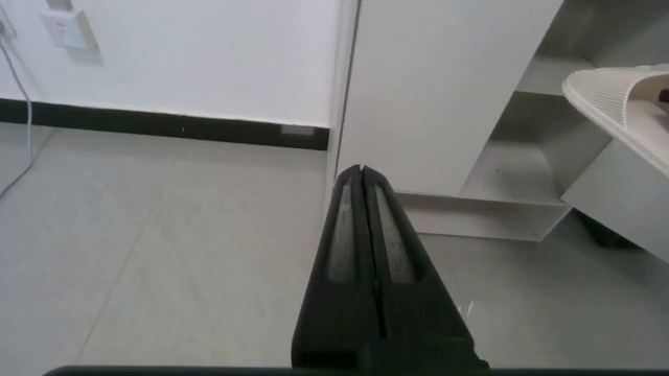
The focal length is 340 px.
From the camera, how far is the spot at pixel (x=594, y=106) in metres? Roughly is fine. Reply in plain English. Answer: The depth is 0.30m.
So how far away from us is the cream slippers @ (x=627, y=89) in this picture in metres? Roughly is fine. Reply in plain English. Answer: Roughly 0.28m.
is the spot at pixel (x=392, y=65) behind the spot at pixel (x=258, y=59) depth-wise Answer: No
Say which is nearer to the lens: the spot at pixel (x=269, y=339) or the spot at pixel (x=287, y=247). Reply in plain English. Answer: The spot at pixel (x=269, y=339) is nearer the lens.
Camera-to-spot at pixel (x=627, y=359) range in metres? Roughly is fine. Reply in plain English. Answer: Close to 0.54m.
Let me know the depth of the spot at pixel (x=183, y=322). (Unit: metres) Roughly is fine. Reply in plain English. Answer: Its depth is about 0.50m.
